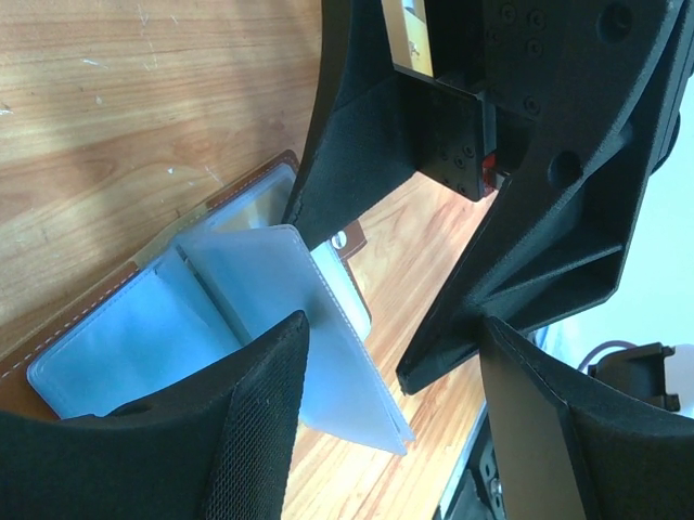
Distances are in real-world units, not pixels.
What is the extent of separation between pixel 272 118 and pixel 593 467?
0.655ft

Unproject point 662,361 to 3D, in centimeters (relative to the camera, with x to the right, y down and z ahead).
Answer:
(24.4, 7.9, 33.6)

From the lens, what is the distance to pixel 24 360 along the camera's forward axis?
0.133m

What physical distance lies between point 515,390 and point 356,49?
12.7 cm

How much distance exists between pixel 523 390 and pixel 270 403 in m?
0.054

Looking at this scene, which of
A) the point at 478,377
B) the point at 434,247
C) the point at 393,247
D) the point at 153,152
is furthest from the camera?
the point at 478,377

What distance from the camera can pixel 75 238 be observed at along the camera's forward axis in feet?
0.494

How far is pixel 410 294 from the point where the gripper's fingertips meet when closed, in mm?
160

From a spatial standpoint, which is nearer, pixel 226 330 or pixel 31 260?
pixel 31 260

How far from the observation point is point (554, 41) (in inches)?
4.84

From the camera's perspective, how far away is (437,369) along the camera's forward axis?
142 mm

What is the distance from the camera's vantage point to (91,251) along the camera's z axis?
0.154 metres

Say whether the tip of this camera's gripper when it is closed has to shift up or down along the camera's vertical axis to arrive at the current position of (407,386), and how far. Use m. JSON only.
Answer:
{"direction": "down", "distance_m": 0.018}

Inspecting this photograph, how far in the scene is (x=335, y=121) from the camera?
0.176m

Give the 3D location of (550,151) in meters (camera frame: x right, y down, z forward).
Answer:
(0.051, -0.027, 0.112)

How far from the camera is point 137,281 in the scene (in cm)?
15.2

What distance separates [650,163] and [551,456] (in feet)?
0.269

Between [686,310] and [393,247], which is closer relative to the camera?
[393,247]

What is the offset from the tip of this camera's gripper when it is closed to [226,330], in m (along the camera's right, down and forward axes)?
(-0.060, 0.006, 0.028)

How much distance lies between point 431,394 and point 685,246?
18.63 inches

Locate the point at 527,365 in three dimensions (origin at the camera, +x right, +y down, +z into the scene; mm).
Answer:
(38, 22, 96)

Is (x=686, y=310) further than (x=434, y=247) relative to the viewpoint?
Yes

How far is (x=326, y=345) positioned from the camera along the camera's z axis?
0.149 metres

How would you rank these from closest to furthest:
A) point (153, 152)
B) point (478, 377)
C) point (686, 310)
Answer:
point (153, 152), point (478, 377), point (686, 310)

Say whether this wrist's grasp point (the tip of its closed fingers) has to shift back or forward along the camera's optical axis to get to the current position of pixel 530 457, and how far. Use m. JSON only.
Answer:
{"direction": "back", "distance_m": 0.060}

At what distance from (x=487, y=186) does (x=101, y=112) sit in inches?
5.58

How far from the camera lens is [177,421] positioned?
2.67 inches
